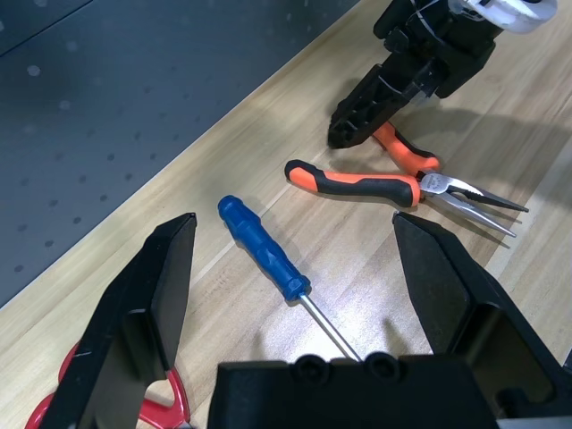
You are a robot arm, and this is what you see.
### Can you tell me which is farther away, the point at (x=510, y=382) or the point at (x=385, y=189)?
The point at (x=385, y=189).

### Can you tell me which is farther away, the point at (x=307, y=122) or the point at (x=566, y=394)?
The point at (x=307, y=122).

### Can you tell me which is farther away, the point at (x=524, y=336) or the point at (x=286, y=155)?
The point at (x=286, y=155).

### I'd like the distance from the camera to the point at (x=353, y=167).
0.274 metres.

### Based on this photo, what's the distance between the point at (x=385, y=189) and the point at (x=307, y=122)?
0.097 metres.

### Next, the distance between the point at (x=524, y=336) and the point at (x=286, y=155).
0.230 metres.

